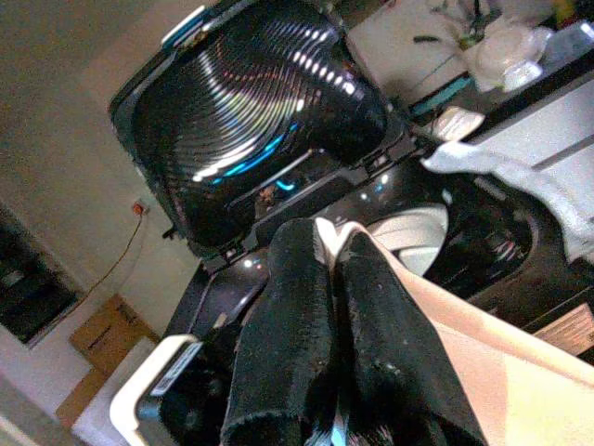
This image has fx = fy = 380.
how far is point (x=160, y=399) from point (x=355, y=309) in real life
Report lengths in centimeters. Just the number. 11.6
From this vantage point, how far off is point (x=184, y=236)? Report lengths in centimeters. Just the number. 79.7
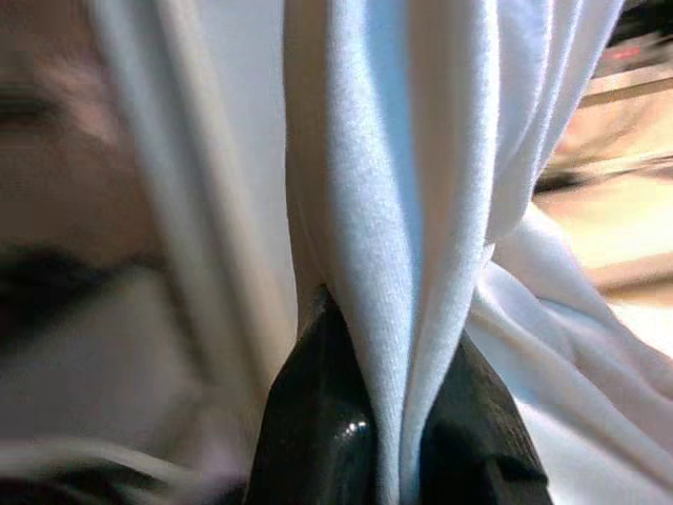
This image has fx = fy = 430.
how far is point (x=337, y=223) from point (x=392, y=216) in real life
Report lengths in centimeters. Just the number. 0.8
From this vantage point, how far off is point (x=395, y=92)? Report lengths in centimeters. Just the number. 6.0
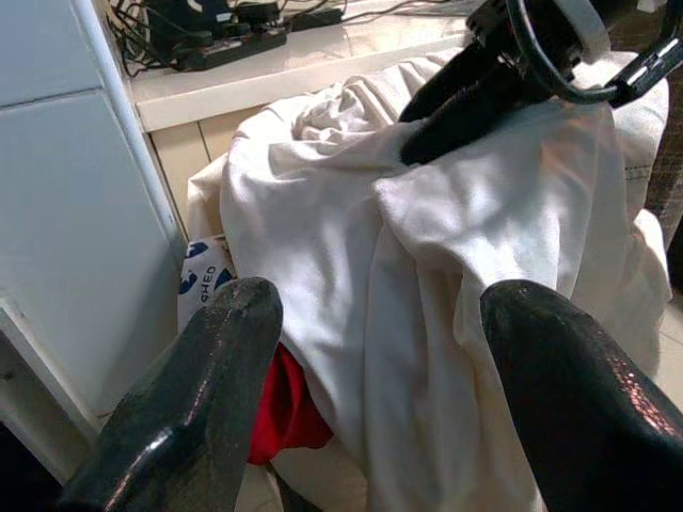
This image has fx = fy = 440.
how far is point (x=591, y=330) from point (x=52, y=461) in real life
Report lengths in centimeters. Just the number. 52.1
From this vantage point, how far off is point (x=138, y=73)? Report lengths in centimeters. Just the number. 69.9
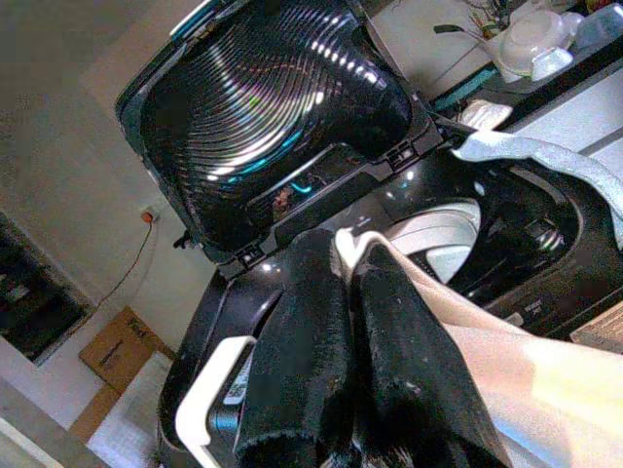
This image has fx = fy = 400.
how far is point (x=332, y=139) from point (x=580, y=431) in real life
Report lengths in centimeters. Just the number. 65.3
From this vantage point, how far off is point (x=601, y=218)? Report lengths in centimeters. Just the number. 34.6
